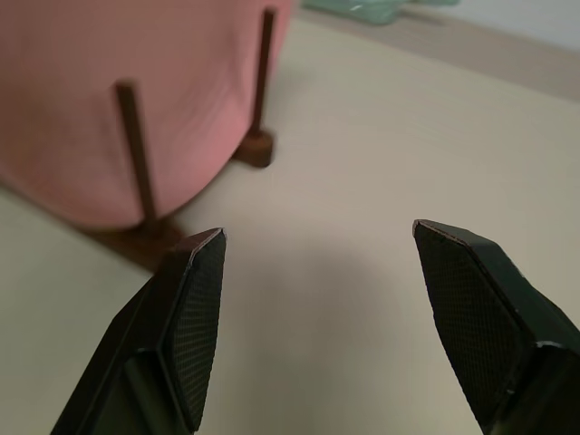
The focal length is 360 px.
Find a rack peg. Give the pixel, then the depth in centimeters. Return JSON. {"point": [136, 146], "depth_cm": 12.8}
